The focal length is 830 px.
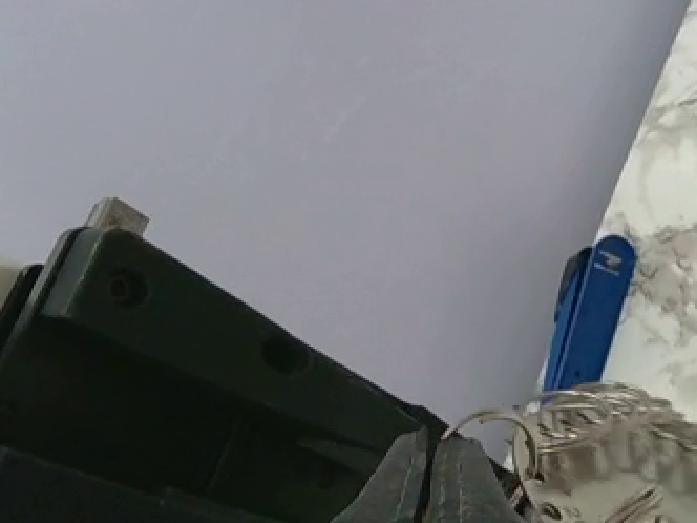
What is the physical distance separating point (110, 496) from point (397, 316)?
0.560 meters

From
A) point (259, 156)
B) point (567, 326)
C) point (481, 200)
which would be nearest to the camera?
point (567, 326)

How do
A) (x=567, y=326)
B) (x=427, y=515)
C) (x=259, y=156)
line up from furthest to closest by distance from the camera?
(x=259, y=156), (x=567, y=326), (x=427, y=515)

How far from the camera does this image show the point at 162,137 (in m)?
0.659

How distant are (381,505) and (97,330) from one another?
0.077 metres

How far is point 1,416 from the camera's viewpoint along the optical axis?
0.159m

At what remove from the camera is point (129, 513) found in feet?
0.512

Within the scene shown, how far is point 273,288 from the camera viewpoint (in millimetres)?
684

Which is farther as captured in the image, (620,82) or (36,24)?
(620,82)

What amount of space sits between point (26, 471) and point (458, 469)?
8.1 centimetres

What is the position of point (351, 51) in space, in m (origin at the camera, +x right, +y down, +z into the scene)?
(0.005, -0.167, 0.690)

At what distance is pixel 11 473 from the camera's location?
152mm

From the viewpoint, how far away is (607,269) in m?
0.626

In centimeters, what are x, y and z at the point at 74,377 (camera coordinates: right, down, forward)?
(-5.2, 2.2, 16.5)

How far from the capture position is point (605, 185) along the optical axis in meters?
0.745

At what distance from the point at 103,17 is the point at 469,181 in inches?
12.01

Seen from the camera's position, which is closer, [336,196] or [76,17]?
[76,17]

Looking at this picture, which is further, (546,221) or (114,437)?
(546,221)

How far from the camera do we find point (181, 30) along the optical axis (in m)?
0.661

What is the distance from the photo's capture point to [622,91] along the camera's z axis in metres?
0.746

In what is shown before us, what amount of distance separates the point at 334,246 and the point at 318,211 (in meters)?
0.032

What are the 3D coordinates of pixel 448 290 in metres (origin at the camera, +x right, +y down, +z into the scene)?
(0.087, 0.026, 0.718)

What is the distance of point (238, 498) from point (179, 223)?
512mm
